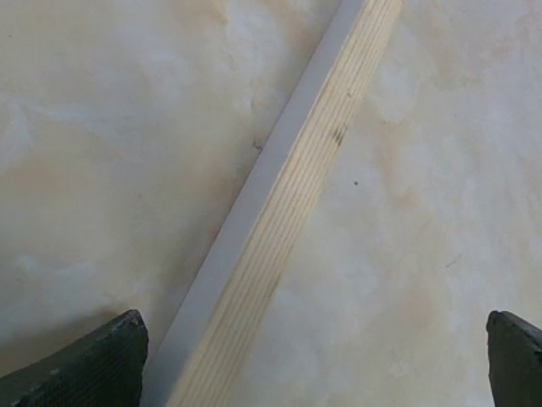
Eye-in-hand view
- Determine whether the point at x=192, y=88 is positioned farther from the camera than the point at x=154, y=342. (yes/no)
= yes
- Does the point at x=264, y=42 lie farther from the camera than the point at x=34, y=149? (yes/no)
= yes
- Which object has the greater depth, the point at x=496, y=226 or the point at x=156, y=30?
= point at x=496, y=226
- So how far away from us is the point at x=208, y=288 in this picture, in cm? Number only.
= 16.5
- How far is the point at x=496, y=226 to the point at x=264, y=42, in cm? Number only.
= 13.6
